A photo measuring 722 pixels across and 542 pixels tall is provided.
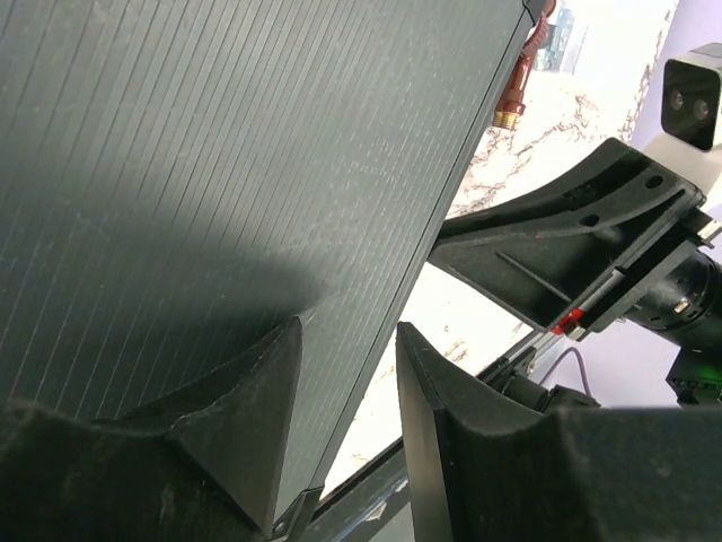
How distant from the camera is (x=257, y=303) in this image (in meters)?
0.135

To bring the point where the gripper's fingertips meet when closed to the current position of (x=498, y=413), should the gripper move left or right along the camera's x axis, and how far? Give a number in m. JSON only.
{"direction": "right", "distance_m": 0.028}

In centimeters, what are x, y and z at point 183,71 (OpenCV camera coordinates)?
(-3.9, -4.4, 9.4)

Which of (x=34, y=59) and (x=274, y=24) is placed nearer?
(x=34, y=59)

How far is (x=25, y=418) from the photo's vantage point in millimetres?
35

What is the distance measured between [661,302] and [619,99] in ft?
1.588

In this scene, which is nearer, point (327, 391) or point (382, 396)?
point (327, 391)

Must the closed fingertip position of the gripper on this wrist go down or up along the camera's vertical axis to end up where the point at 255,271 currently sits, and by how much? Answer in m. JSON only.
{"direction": "up", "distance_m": 0.020}

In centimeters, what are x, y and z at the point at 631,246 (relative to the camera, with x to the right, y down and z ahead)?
(13.0, -1.4, 21.3)

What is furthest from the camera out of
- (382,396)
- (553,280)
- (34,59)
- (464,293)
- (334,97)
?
(464,293)

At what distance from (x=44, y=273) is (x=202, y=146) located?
0.043 m

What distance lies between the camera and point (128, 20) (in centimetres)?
8.4

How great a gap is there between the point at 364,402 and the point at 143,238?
336 mm

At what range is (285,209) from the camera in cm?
13.0

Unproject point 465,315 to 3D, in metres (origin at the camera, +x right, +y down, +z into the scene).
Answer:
(0.115, 0.044, 0.502)

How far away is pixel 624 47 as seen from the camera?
1.791ft

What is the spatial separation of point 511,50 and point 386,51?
0.078 metres

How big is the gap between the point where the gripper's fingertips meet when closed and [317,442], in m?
0.066

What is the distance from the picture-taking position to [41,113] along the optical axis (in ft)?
0.261

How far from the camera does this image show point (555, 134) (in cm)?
49.3

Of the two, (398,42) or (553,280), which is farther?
(553,280)

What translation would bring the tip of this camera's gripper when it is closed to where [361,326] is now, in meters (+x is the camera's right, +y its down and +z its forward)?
(0.005, 0.002, 0.031)

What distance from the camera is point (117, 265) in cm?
10.0

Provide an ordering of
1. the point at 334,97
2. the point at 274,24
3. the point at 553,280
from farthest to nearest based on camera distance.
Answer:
the point at 553,280, the point at 334,97, the point at 274,24

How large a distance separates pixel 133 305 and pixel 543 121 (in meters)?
0.460

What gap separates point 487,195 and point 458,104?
0.275 m

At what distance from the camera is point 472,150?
189 millimetres
